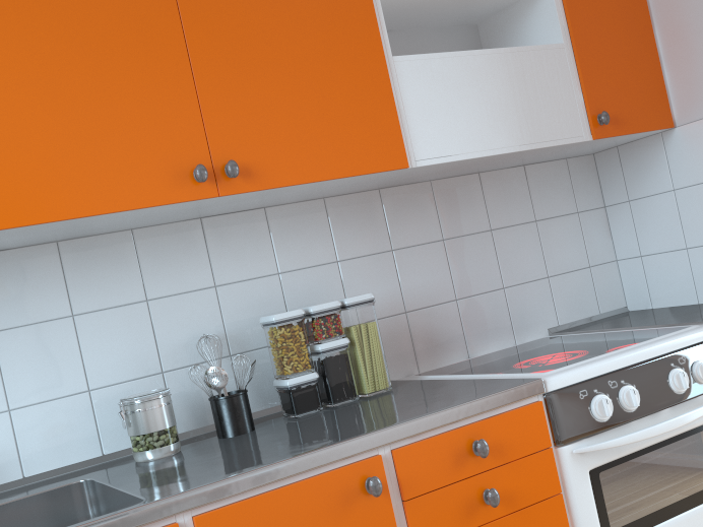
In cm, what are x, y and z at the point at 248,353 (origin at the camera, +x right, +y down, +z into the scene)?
(-27, 24, 239)

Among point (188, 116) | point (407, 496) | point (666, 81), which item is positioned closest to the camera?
point (407, 496)

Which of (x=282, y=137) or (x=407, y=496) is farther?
(x=282, y=137)

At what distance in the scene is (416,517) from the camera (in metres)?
1.80

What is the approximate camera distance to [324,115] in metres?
2.17

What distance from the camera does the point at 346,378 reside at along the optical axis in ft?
7.49

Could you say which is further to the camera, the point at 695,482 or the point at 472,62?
the point at 472,62

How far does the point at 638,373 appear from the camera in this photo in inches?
83.9

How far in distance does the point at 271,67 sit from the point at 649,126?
123 cm

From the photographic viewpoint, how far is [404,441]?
182 centimetres

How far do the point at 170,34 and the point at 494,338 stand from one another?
1.36 m

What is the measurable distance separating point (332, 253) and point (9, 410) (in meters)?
0.95

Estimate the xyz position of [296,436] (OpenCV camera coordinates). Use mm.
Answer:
(-119, 372, 1932)

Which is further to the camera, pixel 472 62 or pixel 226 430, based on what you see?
pixel 472 62

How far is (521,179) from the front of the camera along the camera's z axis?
291 centimetres

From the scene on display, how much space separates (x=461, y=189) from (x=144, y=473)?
137 cm

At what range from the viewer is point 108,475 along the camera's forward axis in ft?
6.40

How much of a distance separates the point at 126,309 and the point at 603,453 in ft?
3.94

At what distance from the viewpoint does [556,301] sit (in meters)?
2.92

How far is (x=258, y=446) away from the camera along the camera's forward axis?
6.25 feet

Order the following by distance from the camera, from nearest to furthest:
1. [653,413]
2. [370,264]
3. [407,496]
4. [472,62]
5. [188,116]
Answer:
[407,496], [188,116], [653,413], [472,62], [370,264]

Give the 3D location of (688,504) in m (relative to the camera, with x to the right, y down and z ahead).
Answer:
(0.82, 0.58, 2.17)

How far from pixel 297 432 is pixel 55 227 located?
687 mm
